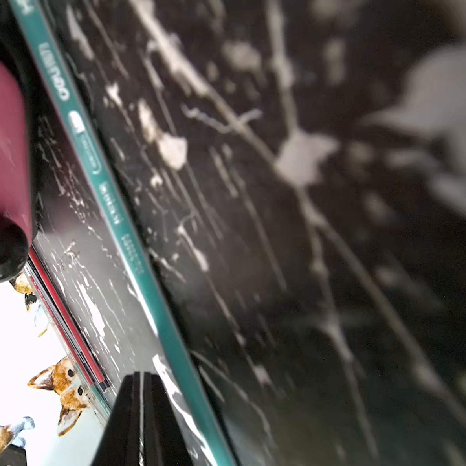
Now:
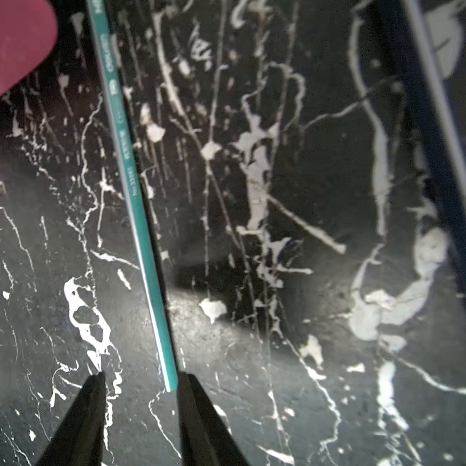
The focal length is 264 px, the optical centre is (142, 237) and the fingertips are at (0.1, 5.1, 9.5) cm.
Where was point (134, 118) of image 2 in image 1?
[137, 136]
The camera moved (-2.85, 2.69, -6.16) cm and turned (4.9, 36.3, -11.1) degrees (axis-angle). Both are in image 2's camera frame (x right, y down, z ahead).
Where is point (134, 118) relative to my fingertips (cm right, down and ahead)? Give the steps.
Same point in image 1: (137, 136)
Lens distortion: small
Without the rotation = (137, 136) rotated by (-4.9, -36.3, 11.1) degrees = (-30, 125)
Shift in x = -30 − 134 = -164 px
Pixels from centre = -30 − 142 = -172 px
Depth = (focal length × move right − pixels from centre × move ahead) / shift = (264 × (-2.85) − (-172) × (-6.16)) / (-164) = (-752.4 − 1059.52) / (-164) = -1811.92 / (-164) = 11.0 cm
Right of the camera ≈ -0.3 cm
Down from the camera ≈ -4.6 cm
Offset = (right, down, depth) − fingertips = (-0.3, -4.6, 11.0) − (0.1, 5.1, 9.5) = (-0.4, -9.7, 1.5) cm
Between the fingers? no
